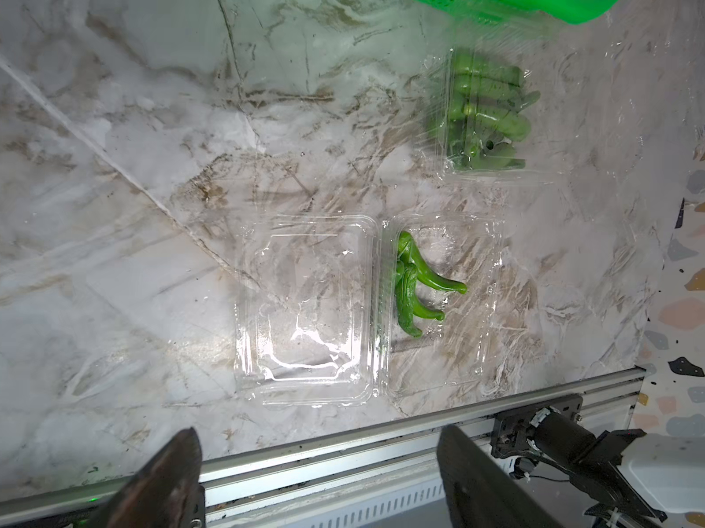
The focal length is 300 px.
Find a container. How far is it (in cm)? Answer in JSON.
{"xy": [306, 309], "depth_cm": 30.2}
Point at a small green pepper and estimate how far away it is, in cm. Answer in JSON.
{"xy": [410, 255], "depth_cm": 31.1}
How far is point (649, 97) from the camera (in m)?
0.428
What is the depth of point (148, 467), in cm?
7.5
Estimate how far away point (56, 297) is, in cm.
22.6
